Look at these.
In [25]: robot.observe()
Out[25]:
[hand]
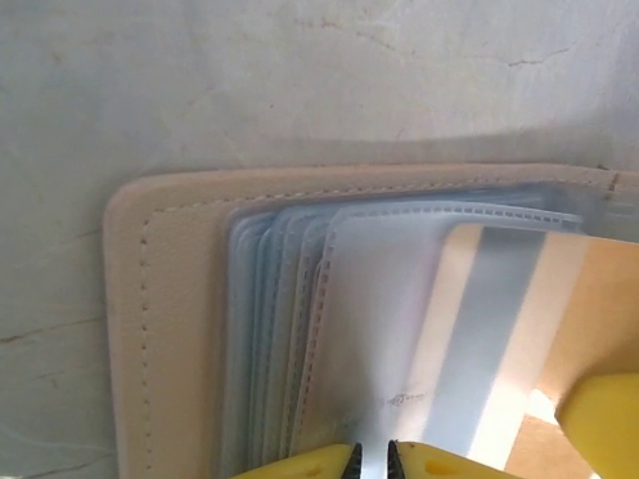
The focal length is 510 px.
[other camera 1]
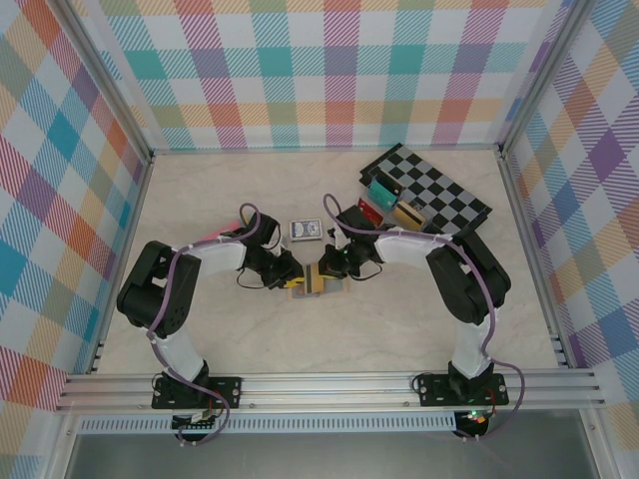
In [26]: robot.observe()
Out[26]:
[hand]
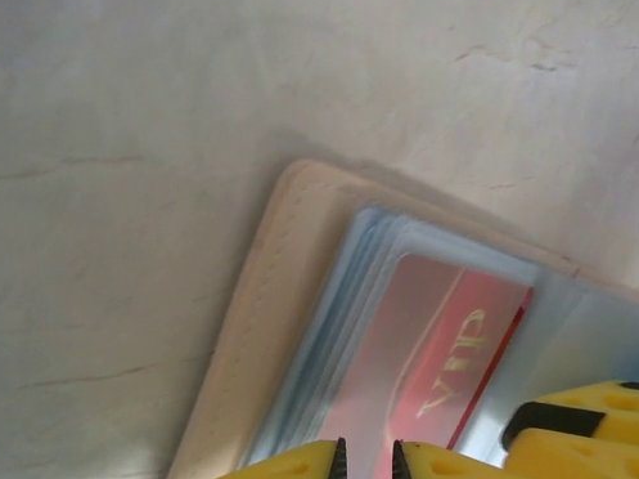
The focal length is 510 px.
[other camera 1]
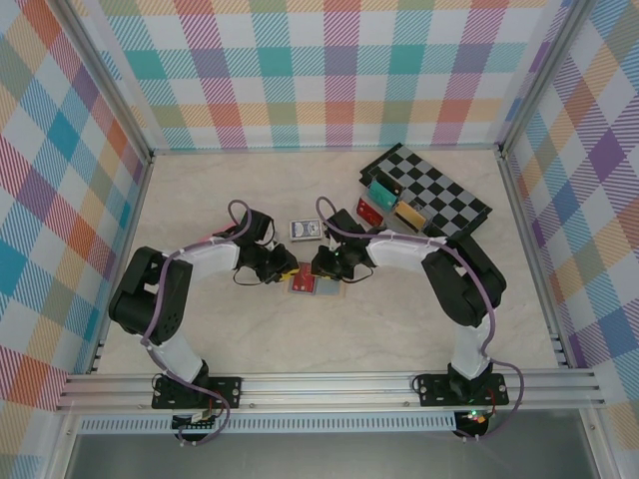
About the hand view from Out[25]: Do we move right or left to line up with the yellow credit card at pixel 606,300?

right

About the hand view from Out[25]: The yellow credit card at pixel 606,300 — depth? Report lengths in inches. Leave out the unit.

3.9

